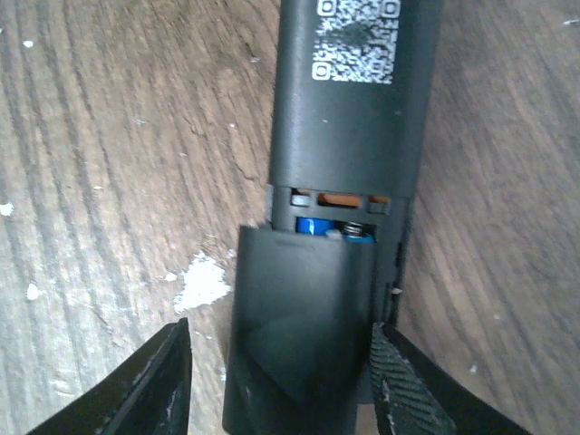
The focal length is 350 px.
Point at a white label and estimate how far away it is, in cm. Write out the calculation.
Pixel: (357, 32)
Opposite edges: (315, 37), (396, 42)
Apparent size = sqrt((396 - 315)^2 + (42 - 37)^2) = 81 px
True size ≈ 1.9 cm
Distance from the camera = focal length * true size / apparent size = 350 * 1.9 / 81 = 8.2 cm
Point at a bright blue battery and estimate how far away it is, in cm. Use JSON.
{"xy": [314, 227], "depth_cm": 9.2}
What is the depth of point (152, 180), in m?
0.13
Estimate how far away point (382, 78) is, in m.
0.09
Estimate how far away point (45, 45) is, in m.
0.14
